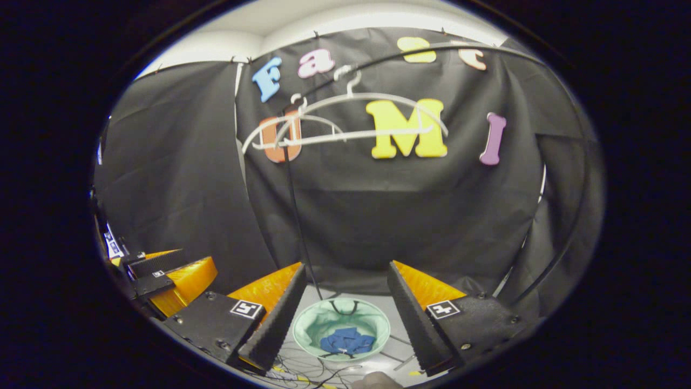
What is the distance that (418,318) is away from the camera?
2.22 inches

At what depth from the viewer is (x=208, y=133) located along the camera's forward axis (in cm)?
47.4

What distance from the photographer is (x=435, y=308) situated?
0.058 metres

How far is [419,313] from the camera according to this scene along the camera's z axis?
0.059 m

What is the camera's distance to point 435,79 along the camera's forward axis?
15.45 inches
